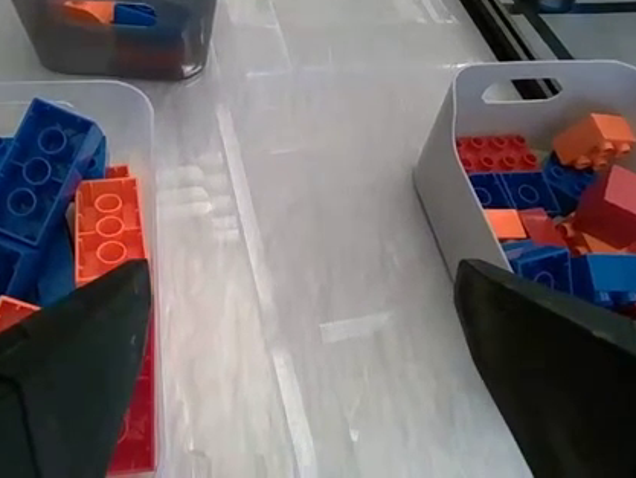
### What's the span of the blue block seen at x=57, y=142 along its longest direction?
about 6.5 centimeters

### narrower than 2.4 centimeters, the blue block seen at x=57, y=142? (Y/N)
N

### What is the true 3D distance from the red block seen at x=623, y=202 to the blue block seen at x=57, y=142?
about 30.3 centimeters

